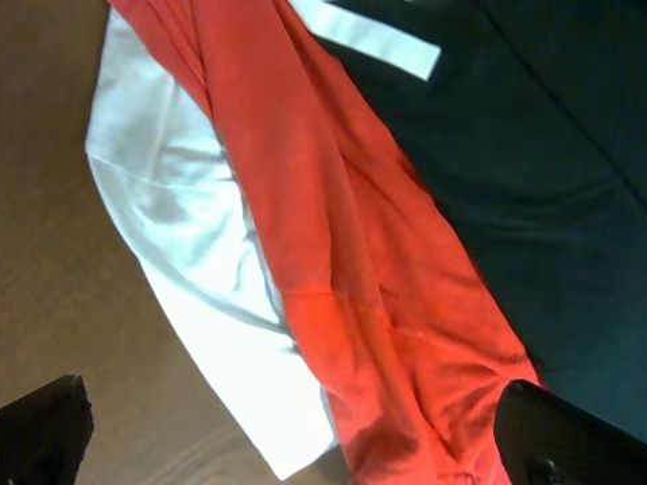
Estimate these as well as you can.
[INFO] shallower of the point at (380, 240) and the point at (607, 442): The point at (607, 442).
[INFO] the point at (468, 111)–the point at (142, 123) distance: 0.165 m.
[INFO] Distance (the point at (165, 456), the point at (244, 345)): 0.093 m.
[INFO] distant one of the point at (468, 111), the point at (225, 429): The point at (225, 429).
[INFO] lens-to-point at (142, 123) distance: 0.224 m.
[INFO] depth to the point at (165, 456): 0.263 m.
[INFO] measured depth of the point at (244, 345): 0.245 m.
